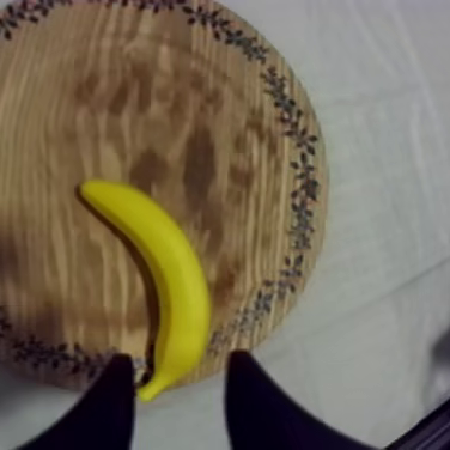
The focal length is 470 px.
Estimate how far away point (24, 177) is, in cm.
33.5
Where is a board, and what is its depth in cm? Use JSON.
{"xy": [44, 144], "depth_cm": 34.0}
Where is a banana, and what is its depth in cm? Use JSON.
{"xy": [157, 275], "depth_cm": 33.7}
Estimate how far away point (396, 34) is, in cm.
42.2
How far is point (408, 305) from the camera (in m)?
0.398
